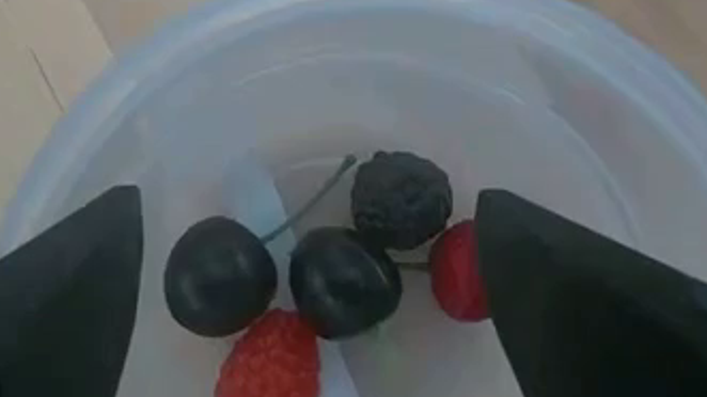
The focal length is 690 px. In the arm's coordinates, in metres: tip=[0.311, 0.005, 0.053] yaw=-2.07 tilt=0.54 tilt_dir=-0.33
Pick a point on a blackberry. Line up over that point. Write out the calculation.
Blackberry: pixel (400, 197)
Spot straight below the gripper: (323, 227)
Offset right in the image: about 0.017 m
Offset up in the image: about 0.007 m
Image right, in the arm's axes = (cos(yaw), sin(yaw)) = (cos(-2.07), sin(-2.07)) = (-0.479, -0.878)
Image up, in the arm's axes = (-sin(yaw), cos(yaw)) = (0.878, -0.479)
Move = offset right * image right + offset up * image up = 0.017 * (-0.479, -0.878) + 0.007 * (0.878, -0.479) = (-0.002, -0.018) m
Goal = tip + move = (0.311, 0.005) + (-0.002, -0.018) = (0.309, -0.013) m
Length of the move = sqrt((-0.002)^2 + (-0.018)^2) = 0.018 m
Lined up to begin with (within 0.02 m)? 0.018 < 0.02, so yes
